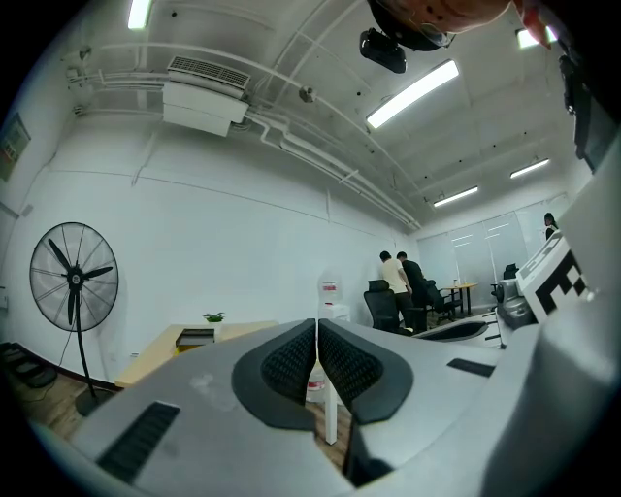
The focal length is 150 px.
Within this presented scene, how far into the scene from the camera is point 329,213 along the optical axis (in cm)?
235.7

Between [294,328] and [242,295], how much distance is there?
57.41 inches

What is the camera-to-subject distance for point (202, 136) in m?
1.334

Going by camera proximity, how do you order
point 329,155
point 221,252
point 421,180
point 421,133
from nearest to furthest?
point 221,252, point 329,155, point 421,133, point 421,180

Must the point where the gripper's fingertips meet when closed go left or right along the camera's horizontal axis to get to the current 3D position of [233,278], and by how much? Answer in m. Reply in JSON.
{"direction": "left", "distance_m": 0.789}

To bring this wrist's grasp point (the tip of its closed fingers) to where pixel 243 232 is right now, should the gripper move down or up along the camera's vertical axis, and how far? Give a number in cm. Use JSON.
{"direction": "up", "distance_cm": 22.7}

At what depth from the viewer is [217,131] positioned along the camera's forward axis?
1.263 meters

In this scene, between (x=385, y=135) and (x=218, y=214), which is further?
(x=385, y=135)

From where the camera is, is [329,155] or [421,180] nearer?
[329,155]

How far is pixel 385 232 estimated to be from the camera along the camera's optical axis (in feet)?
11.472

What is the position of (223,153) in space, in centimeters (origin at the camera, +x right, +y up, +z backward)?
(-113.8, 119.8, -148.4)

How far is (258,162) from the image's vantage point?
177.3cm

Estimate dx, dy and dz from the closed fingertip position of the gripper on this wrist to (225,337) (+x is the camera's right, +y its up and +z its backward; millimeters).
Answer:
(-617, -558, -720)

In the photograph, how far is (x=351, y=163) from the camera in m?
2.684

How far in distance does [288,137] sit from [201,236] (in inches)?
55.85

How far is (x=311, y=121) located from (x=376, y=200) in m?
1.843

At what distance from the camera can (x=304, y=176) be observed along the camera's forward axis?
2228 millimetres

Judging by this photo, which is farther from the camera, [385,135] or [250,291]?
[385,135]

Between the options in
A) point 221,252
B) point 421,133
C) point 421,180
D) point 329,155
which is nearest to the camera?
point 221,252

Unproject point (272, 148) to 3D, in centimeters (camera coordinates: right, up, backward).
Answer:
(-65.0, 156.8, -197.1)

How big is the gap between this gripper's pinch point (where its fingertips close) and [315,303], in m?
1.803

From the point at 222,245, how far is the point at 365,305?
231.3cm

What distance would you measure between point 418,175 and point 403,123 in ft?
5.571

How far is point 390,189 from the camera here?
3412 millimetres

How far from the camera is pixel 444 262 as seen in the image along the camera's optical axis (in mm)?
3470

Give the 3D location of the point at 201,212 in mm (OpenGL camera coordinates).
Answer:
(-1130, 369, -1237)

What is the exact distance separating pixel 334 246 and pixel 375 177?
2100 millimetres
